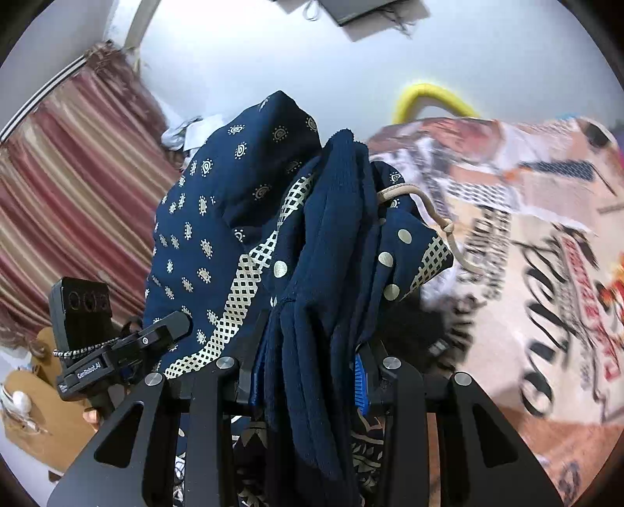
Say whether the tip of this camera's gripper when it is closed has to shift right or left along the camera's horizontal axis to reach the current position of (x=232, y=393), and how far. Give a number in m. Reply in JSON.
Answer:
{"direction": "left", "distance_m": 0.024}

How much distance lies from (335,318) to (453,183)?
16.54 inches

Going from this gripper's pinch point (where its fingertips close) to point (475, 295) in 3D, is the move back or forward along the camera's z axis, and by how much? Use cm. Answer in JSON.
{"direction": "forward", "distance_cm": 10.9}

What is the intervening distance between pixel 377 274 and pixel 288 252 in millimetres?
40

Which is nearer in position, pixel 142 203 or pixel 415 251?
pixel 415 251

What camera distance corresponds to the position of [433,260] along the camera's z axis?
0.340 ft

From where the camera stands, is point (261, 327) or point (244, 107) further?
point (244, 107)

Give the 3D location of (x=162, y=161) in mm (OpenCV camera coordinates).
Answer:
(-1059, -724, 1466)

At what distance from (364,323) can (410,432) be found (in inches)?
1.92

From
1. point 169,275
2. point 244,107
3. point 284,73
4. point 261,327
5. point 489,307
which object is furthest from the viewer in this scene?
point 244,107

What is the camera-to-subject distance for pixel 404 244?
0.103 m

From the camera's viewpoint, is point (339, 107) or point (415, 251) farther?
point (339, 107)

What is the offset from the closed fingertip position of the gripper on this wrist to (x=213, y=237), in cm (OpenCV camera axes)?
(-5.6, -5.0, 1.1)

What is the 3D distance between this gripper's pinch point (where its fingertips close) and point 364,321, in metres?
0.046

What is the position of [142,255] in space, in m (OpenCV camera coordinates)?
(-1.107, -0.023, 1.387)

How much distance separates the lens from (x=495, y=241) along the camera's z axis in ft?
0.844

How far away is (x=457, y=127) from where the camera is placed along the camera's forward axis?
0.397 metres

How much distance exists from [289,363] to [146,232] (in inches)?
68.62

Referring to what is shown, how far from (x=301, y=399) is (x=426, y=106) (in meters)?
1.364

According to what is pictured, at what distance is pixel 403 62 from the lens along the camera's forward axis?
79.6 centimetres

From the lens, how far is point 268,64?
3.469 feet

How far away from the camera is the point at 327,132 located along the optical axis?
4.473ft

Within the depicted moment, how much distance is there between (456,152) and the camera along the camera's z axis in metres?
0.388

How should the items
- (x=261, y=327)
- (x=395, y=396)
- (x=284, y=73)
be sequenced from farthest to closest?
(x=284, y=73), (x=261, y=327), (x=395, y=396)

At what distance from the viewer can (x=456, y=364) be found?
21.5 centimetres

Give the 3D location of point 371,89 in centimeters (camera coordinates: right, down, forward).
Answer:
(35.5, -89.3, 100.6)

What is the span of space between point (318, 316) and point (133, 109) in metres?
2.170
